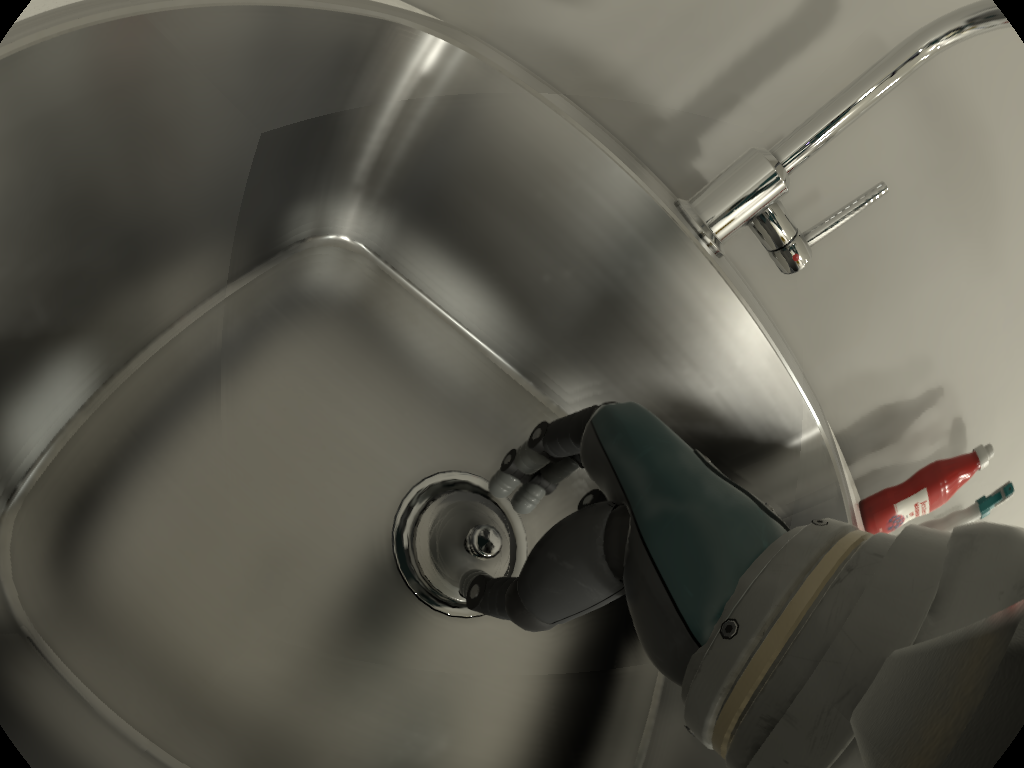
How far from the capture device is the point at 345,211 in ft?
0.782

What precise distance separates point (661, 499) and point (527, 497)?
124 mm

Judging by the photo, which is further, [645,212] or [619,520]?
[645,212]

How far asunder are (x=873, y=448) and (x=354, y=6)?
2.302 feet

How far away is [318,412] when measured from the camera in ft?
0.624

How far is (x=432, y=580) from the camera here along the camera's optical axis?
0.177m

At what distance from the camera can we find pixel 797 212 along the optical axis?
244 millimetres

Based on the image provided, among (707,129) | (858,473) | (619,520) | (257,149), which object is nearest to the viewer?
(619,520)

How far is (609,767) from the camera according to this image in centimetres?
15.9

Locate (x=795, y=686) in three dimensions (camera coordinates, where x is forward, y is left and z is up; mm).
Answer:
(30, -42, -45)

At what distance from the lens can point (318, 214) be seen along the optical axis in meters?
0.226

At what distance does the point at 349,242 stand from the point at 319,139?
0.100 meters

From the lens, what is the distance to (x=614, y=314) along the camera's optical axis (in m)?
0.247

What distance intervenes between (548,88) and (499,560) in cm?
33.3

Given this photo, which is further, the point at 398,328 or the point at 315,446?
the point at 398,328

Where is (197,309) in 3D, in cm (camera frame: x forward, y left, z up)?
(16.3, 18.8, 4.5)

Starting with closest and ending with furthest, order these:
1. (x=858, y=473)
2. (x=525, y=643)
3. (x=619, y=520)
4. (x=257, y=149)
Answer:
1. (x=619, y=520)
2. (x=257, y=149)
3. (x=525, y=643)
4. (x=858, y=473)

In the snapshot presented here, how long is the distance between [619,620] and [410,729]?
0.175 m

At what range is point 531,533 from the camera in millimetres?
235

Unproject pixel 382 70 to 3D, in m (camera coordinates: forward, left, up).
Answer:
(0.156, 0.077, 0.188)

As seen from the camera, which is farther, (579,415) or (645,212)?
(645,212)

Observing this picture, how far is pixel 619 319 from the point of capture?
0.248m

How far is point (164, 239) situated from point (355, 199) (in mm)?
149
